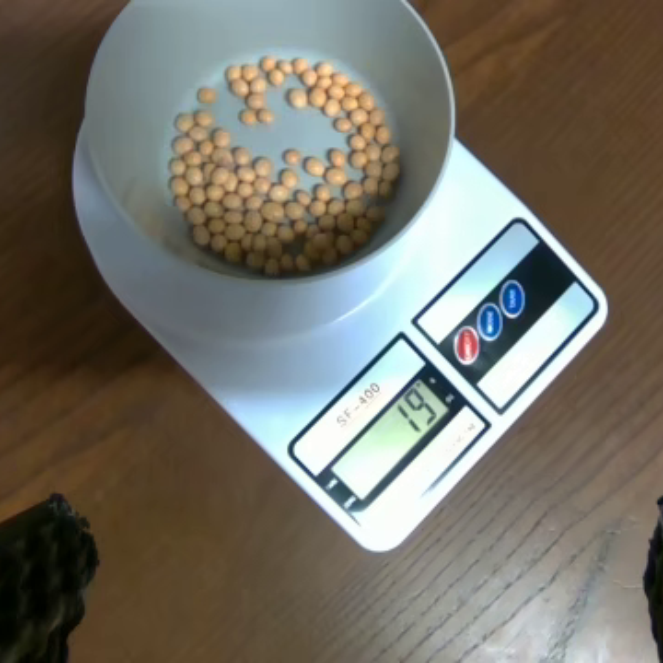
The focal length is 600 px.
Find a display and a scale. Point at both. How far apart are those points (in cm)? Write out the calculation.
Display: pixel (398, 428), depth ~ 24.7 cm
Scale: pixel (264, 398), depth ~ 23.9 cm
Offset in the image plane ~ 5.6 cm
Depth offset = 24.7 - 23.9 = 0.8 cm
Total distance = sqrt(offset in the image plane**2 + depth offset**2) = sqrt(5.6**2 + 0.8**2) = 5.7 cm
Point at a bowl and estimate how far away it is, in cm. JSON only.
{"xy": [140, 127], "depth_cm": 21.4}
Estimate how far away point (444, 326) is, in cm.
25.4
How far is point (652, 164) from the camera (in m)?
0.294
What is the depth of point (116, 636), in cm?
24.3
